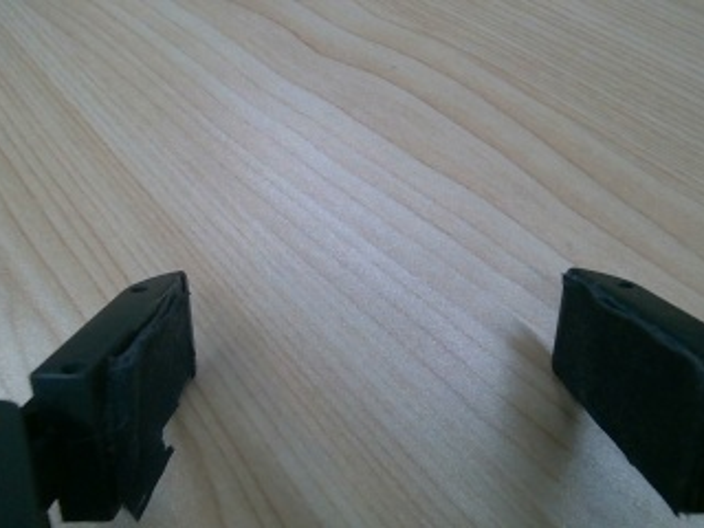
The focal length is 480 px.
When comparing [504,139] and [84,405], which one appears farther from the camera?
[504,139]

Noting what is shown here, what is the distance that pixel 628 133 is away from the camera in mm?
138

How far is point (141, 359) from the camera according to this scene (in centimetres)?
6.5

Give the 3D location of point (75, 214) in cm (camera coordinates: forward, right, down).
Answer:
(11.8, -7.0, -1.3)

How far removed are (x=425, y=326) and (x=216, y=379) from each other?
0.153 feet

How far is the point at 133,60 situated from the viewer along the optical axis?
0.483ft

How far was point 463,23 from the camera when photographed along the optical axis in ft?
0.53

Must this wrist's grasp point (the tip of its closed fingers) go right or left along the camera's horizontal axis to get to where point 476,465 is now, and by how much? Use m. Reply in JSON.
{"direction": "right", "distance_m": 0.020}

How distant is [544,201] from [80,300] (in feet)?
0.38

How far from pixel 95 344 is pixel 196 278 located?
0.05 metres

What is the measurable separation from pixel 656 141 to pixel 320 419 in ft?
0.39

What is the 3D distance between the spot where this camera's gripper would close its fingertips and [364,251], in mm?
10

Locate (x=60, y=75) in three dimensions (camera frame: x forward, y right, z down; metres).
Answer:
(0.143, -0.090, -0.058)

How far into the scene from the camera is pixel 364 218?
0.397 ft

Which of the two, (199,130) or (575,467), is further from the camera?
(199,130)

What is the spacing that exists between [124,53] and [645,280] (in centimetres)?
16.2

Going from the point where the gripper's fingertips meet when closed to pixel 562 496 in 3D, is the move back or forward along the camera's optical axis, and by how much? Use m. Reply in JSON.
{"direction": "back", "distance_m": 0.021}

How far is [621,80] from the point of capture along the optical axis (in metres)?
0.15

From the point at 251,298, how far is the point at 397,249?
0.120 feet

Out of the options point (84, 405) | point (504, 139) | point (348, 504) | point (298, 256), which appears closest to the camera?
point (84, 405)

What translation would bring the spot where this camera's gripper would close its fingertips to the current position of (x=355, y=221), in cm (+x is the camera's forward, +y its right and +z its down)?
(0.8, -0.4, -1.7)

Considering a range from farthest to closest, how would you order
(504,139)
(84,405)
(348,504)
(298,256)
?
(504,139) > (298,256) > (348,504) > (84,405)

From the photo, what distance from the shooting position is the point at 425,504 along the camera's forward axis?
9.0 cm

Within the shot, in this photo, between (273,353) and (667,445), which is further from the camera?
(273,353)

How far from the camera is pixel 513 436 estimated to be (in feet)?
0.32

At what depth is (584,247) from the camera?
0.12m

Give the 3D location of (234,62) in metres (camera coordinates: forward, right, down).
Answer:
(0.148, -0.037, -0.063)
